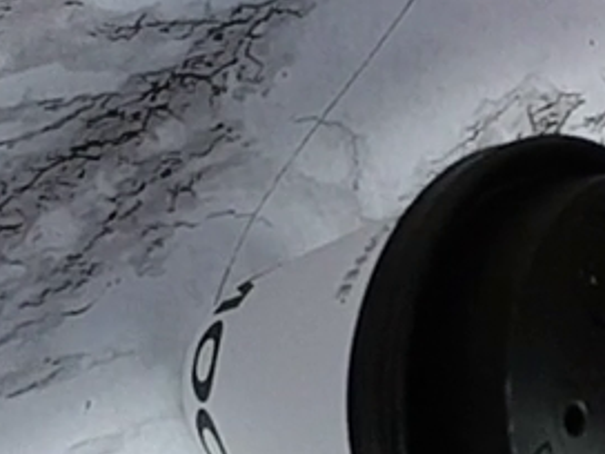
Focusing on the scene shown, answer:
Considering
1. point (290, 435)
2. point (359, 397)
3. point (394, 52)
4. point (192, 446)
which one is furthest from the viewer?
point (394, 52)

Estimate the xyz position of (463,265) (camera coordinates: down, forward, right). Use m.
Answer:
(0.005, 0.101, 0.022)

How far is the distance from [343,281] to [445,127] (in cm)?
15.4

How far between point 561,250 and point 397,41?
16.6 cm

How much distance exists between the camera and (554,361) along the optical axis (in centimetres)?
9.6

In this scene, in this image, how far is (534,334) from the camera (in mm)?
95

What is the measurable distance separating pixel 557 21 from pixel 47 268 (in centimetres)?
23.1

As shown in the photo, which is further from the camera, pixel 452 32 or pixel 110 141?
pixel 452 32

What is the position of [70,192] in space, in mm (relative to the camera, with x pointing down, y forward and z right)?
(-9, 189, -60)

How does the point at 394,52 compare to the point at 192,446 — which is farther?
the point at 394,52

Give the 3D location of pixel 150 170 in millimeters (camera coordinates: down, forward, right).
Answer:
(-15, 201, -41)

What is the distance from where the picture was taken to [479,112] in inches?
10.52

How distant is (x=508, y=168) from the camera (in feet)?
0.366

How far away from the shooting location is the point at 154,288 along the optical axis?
196mm

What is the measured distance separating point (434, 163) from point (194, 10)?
0.096 metres

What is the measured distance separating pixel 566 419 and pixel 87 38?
0.158 metres

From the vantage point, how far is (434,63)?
0.260 meters

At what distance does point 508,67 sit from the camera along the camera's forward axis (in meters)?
0.279

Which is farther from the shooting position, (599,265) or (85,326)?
(85,326)

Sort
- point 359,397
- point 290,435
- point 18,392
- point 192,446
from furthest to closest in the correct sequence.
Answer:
point 192,446 > point 18,392 > point 290,435 > point 359,397

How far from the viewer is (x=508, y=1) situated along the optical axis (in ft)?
0.942

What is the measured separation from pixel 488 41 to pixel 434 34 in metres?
0.027

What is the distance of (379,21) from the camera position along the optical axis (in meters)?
0.249
